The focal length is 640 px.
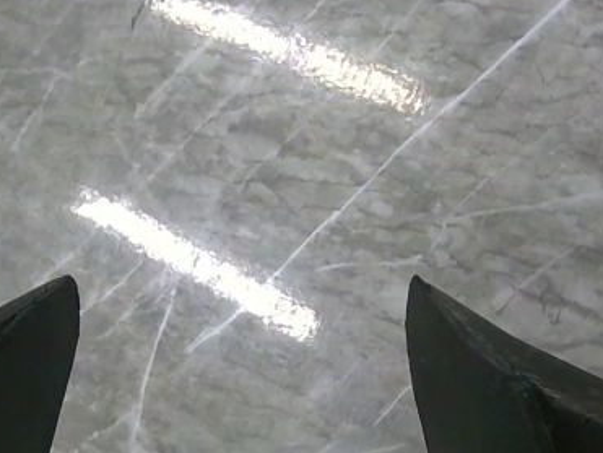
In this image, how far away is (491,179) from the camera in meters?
0.266

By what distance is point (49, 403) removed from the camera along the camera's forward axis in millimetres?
128

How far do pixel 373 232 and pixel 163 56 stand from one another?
0.441 ft

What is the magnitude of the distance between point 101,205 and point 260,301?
97 millimetres

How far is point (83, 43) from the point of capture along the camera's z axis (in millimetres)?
322

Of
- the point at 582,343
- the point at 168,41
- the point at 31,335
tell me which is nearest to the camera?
the point at 31,335

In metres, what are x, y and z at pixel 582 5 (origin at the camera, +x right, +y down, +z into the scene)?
(0.111, -0.087, 0.256)

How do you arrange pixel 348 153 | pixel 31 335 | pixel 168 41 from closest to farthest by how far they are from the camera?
pixel 31 335, pixel 348 153, pixel 168 41

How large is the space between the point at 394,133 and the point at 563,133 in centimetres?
6.7

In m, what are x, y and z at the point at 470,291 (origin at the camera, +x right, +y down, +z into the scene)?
(0.069, 0.027, 0.269)

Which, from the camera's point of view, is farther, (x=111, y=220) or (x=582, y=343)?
(x=111, y=220)

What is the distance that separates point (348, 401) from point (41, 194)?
190 millimetres

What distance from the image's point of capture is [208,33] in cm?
30.2

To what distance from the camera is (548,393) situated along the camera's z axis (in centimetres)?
8.4

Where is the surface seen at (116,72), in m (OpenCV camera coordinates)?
(-0.094, -0.078, 0.316)

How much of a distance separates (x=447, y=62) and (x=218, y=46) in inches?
4.18

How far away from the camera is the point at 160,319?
0.310 m

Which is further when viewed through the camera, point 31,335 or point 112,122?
point 112,122

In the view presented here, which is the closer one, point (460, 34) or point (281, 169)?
point (460, 34)

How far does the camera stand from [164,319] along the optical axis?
309mm

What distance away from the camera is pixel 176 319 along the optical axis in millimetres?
307

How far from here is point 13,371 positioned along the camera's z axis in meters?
0.109

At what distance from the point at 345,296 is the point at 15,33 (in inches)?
8.92
